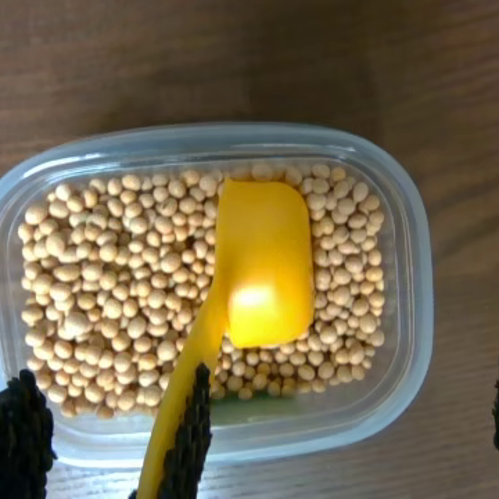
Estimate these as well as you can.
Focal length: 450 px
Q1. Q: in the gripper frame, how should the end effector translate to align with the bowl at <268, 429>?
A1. 0.3 cm to the right; 6.1 cm down.

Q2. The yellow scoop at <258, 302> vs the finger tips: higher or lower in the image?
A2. Higher.

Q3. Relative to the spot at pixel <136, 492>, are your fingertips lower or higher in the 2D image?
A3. Higher.

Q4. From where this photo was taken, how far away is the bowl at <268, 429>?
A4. 16.9 cm.

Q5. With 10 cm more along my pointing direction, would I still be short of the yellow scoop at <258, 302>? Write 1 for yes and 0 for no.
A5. 0

